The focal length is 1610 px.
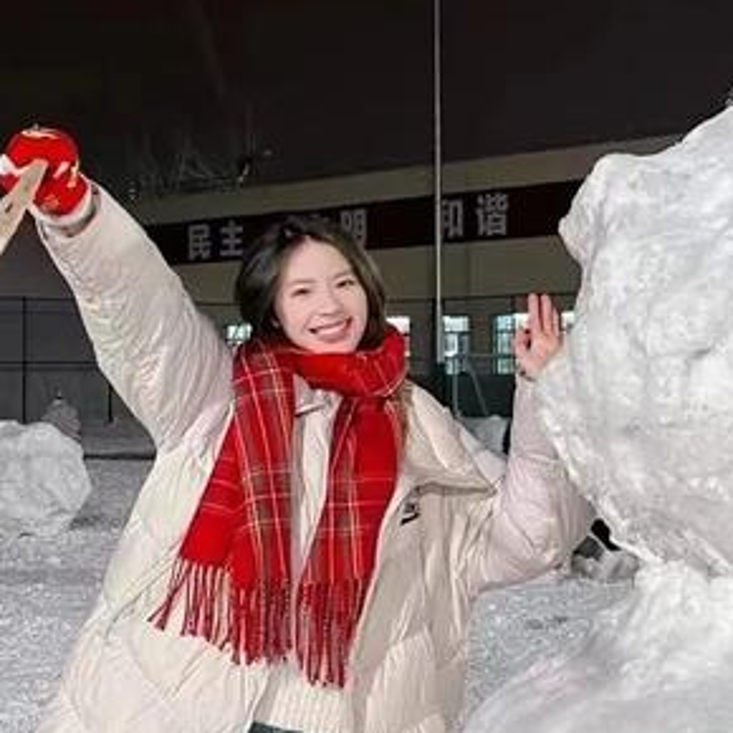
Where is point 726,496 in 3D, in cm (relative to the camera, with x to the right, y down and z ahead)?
(36, 13, 159)

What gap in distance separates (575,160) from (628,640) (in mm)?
30910

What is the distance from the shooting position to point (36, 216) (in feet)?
7.14

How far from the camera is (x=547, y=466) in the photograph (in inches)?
84.7

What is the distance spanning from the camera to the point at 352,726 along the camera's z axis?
2128 mm

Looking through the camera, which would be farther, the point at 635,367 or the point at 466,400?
the point at 466,400

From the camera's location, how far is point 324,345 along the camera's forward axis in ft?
7.61

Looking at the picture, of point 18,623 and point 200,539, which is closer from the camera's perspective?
point 200,539

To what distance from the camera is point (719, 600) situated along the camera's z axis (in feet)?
5.41

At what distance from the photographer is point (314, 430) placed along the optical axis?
7.52ft

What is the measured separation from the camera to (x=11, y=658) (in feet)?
25.1

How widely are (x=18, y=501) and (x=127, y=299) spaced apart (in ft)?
33.1

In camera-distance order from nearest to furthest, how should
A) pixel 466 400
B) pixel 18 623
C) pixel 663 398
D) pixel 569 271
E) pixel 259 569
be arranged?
pixel 663 398 → pixel 259 569 → pixel 18 623 → pixel 466 400 → pixel 569 271

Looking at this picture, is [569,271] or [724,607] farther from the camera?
[569,271]

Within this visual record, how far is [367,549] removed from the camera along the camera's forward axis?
2200mm

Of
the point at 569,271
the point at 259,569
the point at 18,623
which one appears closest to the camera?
the point at 259,569

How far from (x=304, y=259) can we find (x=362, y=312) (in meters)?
0.11

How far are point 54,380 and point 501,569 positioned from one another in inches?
1221

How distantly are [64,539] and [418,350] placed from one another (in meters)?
20.0

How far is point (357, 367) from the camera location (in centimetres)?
226

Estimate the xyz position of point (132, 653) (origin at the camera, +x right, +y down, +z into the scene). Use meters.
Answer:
(-0.32, 0.40, 2.23)

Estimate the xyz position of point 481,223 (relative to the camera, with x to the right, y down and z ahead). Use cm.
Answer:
(239, -291, 3367)

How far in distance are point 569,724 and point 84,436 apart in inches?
927
